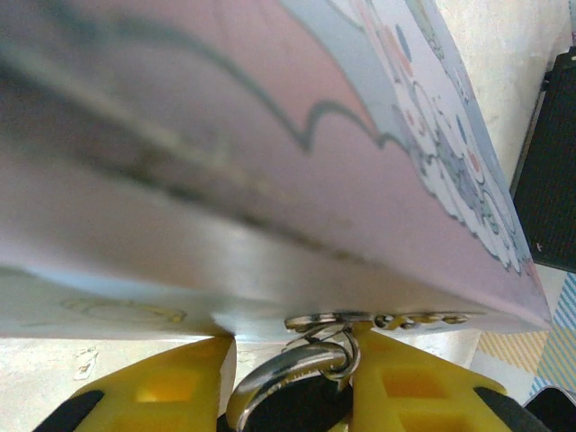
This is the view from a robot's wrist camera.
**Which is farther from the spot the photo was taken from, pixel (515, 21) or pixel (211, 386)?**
pixel (515, 21)

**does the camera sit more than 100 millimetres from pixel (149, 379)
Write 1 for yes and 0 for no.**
0

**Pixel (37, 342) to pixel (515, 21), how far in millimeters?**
501

